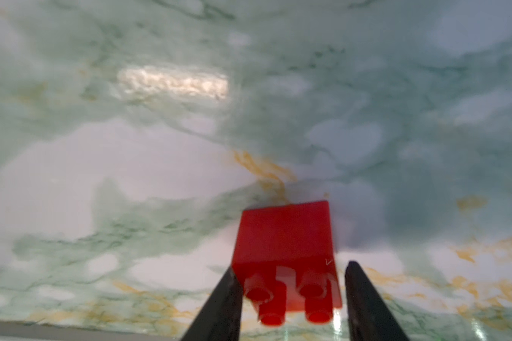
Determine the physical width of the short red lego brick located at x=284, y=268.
1 inch
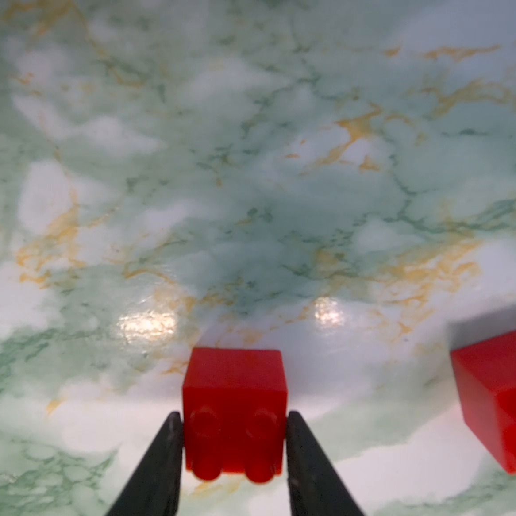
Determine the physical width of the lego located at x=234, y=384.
1 inch
